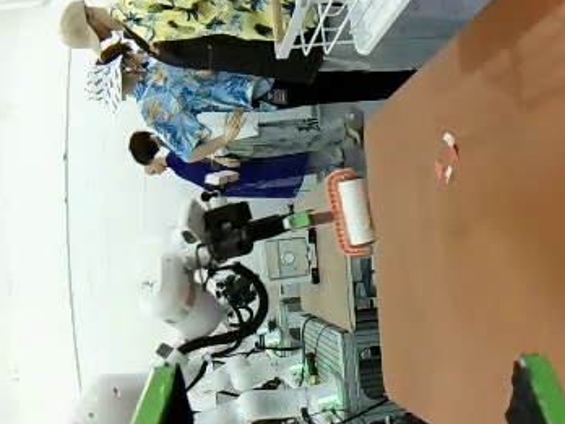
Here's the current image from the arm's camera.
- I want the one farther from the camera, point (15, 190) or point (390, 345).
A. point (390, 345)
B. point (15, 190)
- B. point (15, 190)
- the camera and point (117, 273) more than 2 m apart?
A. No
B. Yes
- B. Yes
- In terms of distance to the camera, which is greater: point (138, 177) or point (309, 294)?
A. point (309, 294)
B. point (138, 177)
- B. point (138, 177)
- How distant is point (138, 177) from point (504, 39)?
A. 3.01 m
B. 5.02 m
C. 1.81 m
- A. 3.01 m
